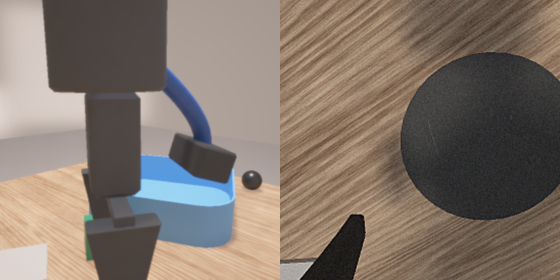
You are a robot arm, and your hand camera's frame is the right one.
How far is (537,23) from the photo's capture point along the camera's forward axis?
0.392 feet

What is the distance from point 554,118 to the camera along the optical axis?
0.130 meters

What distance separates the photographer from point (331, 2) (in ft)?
0.403

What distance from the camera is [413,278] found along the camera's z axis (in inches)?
6.88

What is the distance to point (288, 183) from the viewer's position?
157 mm

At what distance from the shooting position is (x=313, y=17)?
126 mm
